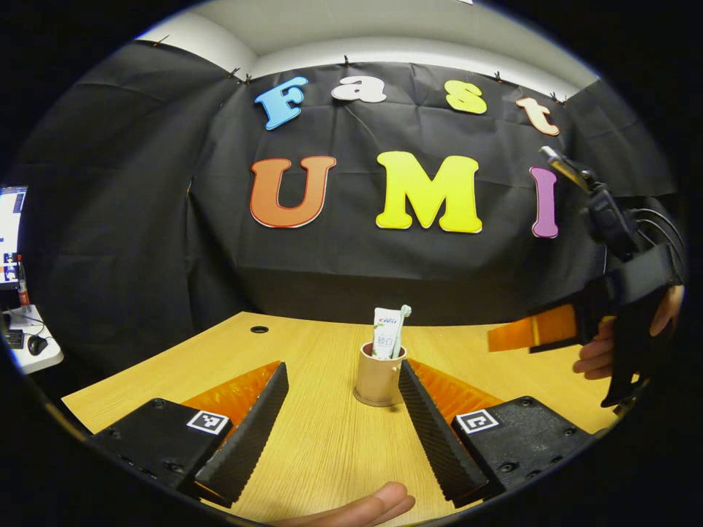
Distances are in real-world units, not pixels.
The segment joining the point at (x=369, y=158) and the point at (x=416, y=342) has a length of 674 millimetres.
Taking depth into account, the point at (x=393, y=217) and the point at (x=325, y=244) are 237 millimetres apart.
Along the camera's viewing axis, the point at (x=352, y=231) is 728 millimetres out.
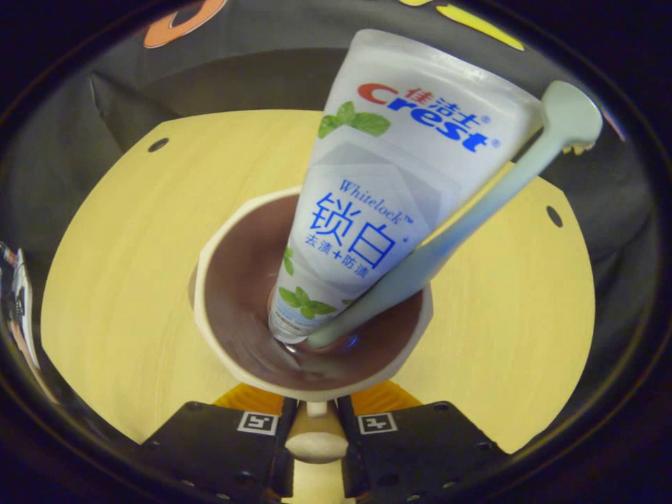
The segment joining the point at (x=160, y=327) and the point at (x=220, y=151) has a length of 254 millimetres.
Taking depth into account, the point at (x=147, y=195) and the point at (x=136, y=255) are 104 millimetres apart.
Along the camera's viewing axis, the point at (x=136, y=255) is 175 millimetres out.
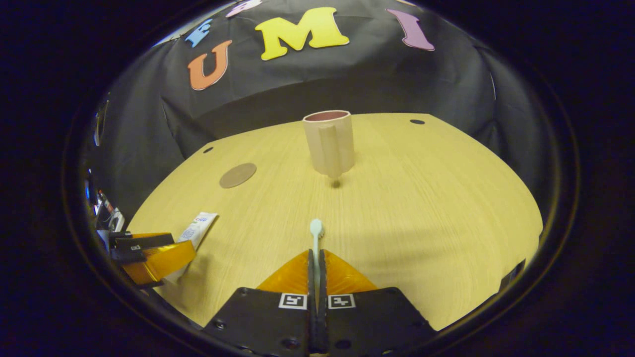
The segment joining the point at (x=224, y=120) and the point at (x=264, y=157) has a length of 469 millimetres.
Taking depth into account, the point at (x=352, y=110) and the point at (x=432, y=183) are 483 millimetres apart.
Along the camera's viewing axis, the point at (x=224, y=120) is 605 millimetres out.
